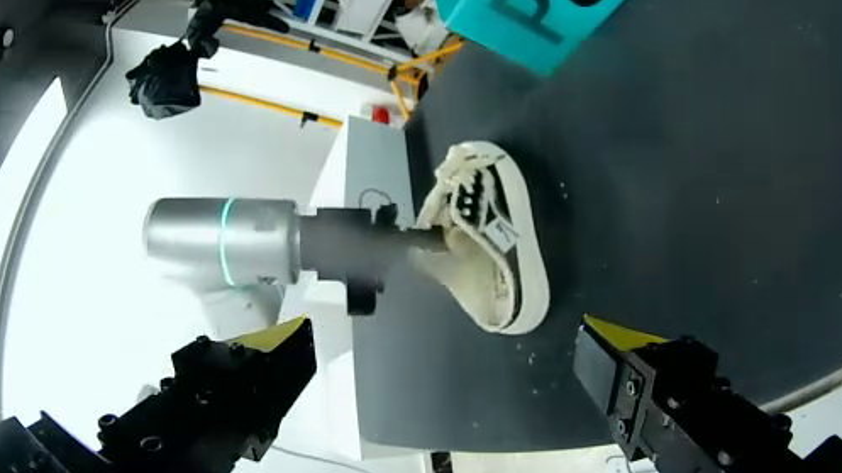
[INFO] width (the shoe at pixel (463, 212)): 0.139 metres
